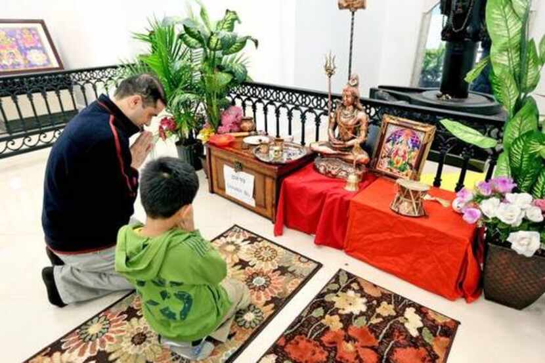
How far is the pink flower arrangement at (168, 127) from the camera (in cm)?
299.4
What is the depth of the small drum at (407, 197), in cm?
177.6
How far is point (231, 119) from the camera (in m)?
2.877
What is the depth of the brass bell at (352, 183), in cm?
204.1
